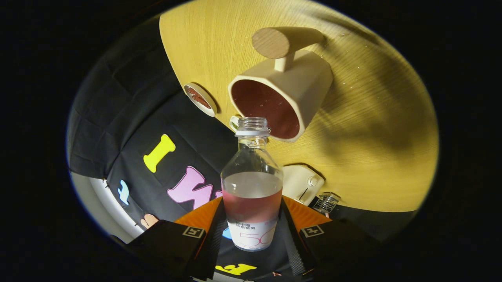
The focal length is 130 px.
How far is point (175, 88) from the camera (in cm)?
77.0
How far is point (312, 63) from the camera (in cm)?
9.9
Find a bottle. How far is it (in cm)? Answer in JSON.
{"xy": [251, 172], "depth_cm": 10.3}
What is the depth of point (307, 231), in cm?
6.4
